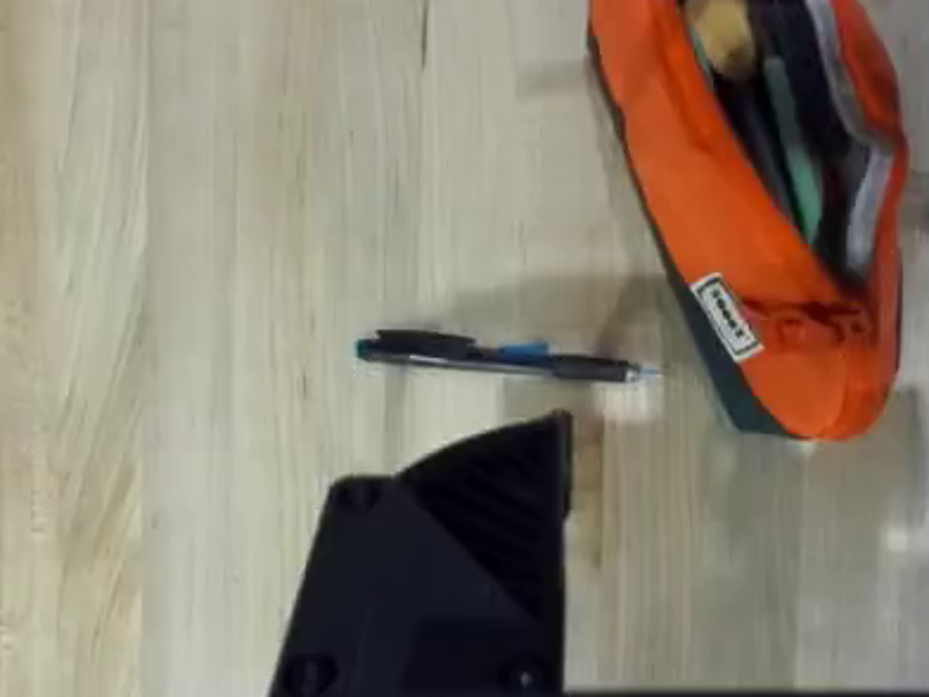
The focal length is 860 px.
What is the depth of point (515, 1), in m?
0.403
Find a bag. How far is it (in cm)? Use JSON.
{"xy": [757, 197], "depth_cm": 31.4}
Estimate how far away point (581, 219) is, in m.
0.403
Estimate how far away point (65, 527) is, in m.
0.433
